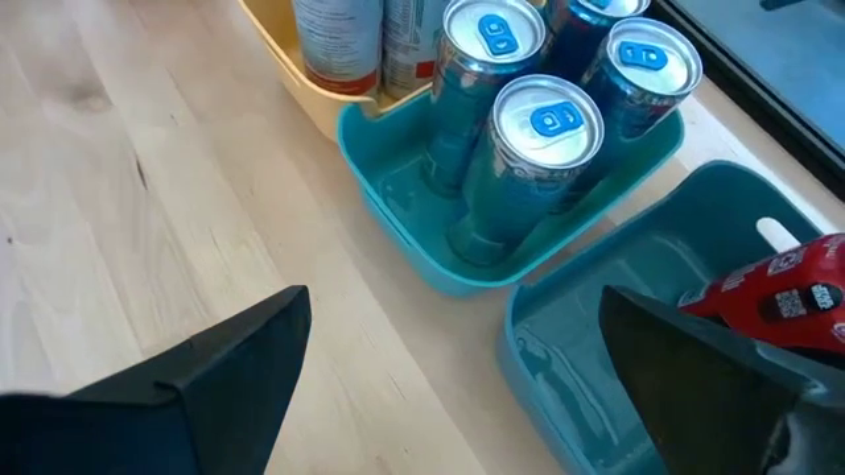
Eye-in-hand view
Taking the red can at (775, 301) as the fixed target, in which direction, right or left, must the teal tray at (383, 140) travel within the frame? Right
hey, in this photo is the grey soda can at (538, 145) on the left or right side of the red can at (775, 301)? Left
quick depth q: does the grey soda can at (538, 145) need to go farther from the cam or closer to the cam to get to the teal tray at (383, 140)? Farther
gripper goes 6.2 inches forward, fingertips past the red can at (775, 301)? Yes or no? Yes
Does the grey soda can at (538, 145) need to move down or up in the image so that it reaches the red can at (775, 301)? Down
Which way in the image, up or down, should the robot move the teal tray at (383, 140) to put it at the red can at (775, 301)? Down
